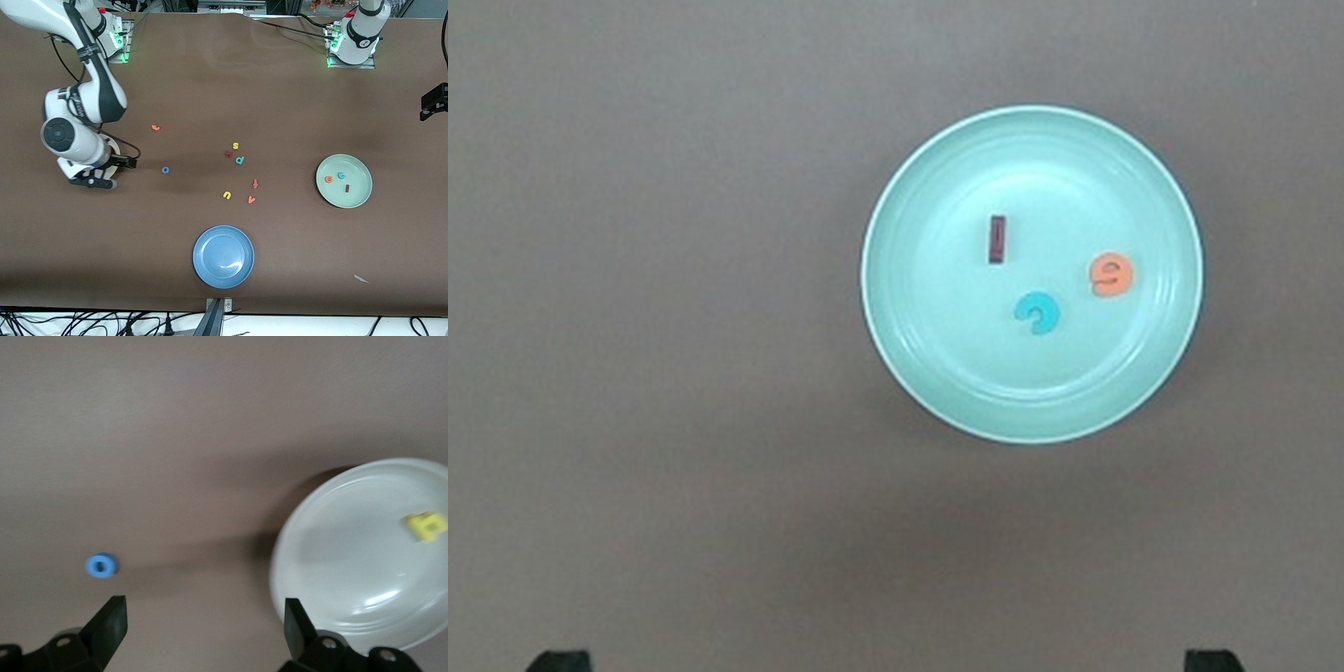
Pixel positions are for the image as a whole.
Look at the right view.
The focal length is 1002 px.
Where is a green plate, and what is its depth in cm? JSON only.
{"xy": [948, 351], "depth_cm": 60.2}
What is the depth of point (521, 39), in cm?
58.6
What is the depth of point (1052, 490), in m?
0.621
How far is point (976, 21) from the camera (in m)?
0.586
